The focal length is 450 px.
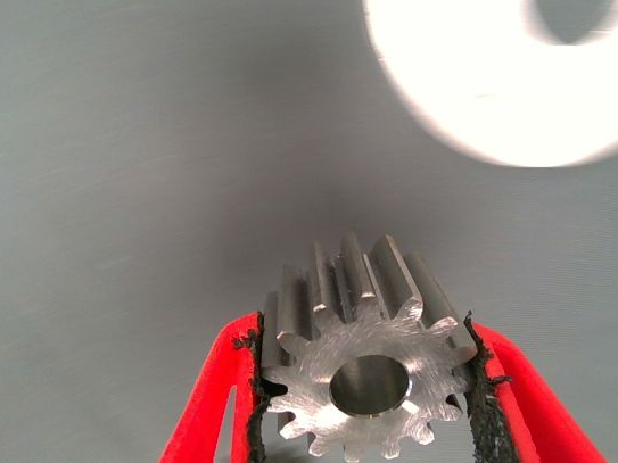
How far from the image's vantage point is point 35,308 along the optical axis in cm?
16.5

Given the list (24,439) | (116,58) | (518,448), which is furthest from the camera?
(24,439)

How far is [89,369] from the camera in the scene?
17.9cm

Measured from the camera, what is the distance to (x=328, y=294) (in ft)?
0.269

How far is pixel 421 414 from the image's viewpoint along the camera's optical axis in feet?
0.291

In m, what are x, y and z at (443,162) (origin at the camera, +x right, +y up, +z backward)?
(0.052, 0.027, -0.172)

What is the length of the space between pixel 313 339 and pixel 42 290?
0.128m

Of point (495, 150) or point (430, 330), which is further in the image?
point (495, 150)

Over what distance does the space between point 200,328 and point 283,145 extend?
0.266ft

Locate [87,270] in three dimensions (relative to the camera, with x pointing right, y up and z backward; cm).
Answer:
(-8.1, -1.4, -16.3)

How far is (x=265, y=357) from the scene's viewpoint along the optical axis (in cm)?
8.3

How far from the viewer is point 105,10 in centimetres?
13.5

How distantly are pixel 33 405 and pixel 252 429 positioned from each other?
15.1 cm

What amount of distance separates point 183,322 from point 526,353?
0.539ft

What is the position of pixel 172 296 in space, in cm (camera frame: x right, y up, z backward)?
(-5.3, -2.5, -17.4)

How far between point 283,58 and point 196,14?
31 millimetres

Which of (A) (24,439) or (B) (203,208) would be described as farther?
(A) (24,439)

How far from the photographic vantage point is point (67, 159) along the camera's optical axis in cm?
14.8

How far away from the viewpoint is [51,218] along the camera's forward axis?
15.4 centimetres

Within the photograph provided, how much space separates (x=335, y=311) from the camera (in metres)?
0.079

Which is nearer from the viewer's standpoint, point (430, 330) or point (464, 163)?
point (430, 330)

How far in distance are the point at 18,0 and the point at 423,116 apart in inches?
5.30

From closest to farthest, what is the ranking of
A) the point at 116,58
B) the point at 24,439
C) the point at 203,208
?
the point at 116,58 → the point at 203,208 → the point at 24,439
